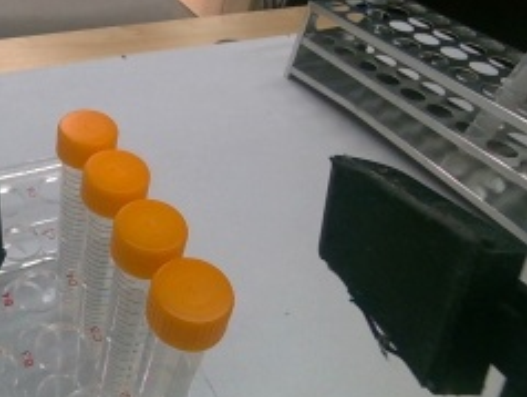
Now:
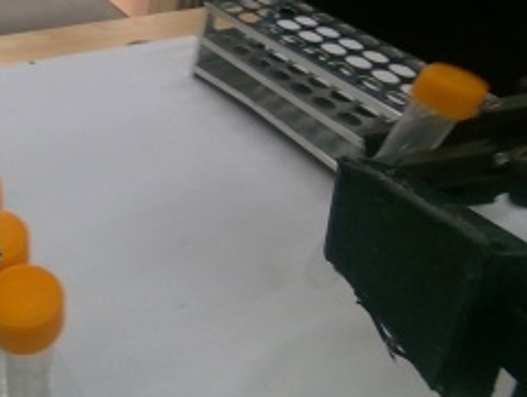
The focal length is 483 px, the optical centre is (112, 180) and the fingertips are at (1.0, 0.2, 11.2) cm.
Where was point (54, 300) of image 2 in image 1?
[225, 297]
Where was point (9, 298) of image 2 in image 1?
[177, 292]
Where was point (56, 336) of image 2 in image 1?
[222, 334]
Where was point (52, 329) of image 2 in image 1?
[221, 327]
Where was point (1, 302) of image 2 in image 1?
[169, 296]
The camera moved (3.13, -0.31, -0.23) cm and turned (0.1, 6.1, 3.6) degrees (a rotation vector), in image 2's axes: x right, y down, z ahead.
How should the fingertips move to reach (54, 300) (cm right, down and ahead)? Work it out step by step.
Match in image 1: (225, 297)
Lens distortion: small
Without the rotation = (225, 297) rotated by (-0.1, -6.1, -3.6) degrees = (179, 290)
Shift in x = 179 - 54 = 125 px
Pixels from centre = 179 - 112 = 67 px
Depth = (focal length * move right - pixels from centre * move ahead) / shift = (483 * 3.13 - 67 * (-0.23)) / 125 = (1511.79 - (-15.41)) / 125 = 1527.2 / 125 = 12.2 cm
Right of the camera = (x - centre x) * depth / focal length = (54 - 112) * 12.2 / 483 = -1.5 cm
Down from the camera = (y - centre y) * depth / focal length = (300 - 180) * 12.2 / 483 = 3.0 cm
From the fingertips = (right, down, depth) - fingertips = (-1.5, 3.0, 12.2) - (1.0, 0.2, 11.2) = (-2.5, 2.8, 1.0) cm
Would the fingertips close on that exact spot? no
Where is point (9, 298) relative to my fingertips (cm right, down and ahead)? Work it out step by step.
Match in image 1: (177, 292)
Lens distortion: small
Without the rotation = (177, 292) rotated by (-0.1, -6.1, -3.6) degrees = (132, 289)
Shift in x = 132 - 9 = 123 px
Pixels from centre = 132 - 112 = 20 px
Depth = (focal length * move right - pixels from centre * move ahead) / shift = (483 * 3.13 - 20 * (-0.23)) / 123 = (1511.79 - (-4.6)) / 123 = 1516.39 / 123 = 12.3 cm
Right of the camera = (x - centre x) * depth / focal length = (9 - 112) * 12.3 / 483 = -2.6 cm
Down from the camera = (y - centre y) * depth / focal length = (298 - 180) * 12.3 / 483 = 3.0 cm
From the fingertips = (right, down, depth) - fingertips = (-2.6, 3.0, 12.3) - (1.0, 0.2, 11.2) = (-3.6, 2.8, 1.1) cm
Would the fingertips close on that exact spot? no
